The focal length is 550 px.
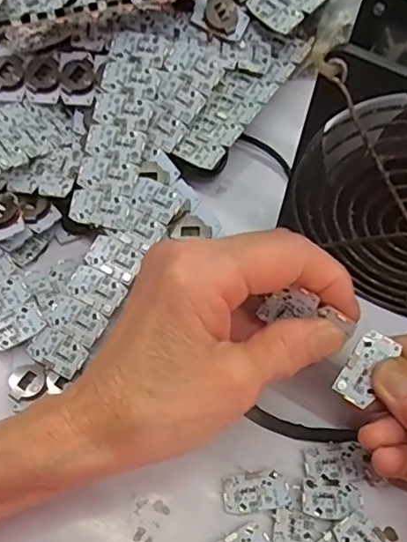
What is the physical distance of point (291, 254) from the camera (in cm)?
20.3

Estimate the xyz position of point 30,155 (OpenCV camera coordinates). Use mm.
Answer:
(-89, -54, 298)

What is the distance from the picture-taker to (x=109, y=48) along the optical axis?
0.325 meters

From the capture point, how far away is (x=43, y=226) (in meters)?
0.296

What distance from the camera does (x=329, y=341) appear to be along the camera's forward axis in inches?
8.53

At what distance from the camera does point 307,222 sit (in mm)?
276

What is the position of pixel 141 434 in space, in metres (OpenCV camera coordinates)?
(-0.022, 0.058, 0.182)

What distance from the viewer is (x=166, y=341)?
0.185 meters

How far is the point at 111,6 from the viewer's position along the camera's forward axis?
0.340m

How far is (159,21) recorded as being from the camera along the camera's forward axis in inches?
13.34

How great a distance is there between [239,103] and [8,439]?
0.731 feet

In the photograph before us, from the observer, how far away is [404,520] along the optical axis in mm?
234

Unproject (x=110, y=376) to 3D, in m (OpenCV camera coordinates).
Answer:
(-0.033, 0.039, 0.191)

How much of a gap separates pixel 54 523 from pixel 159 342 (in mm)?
108
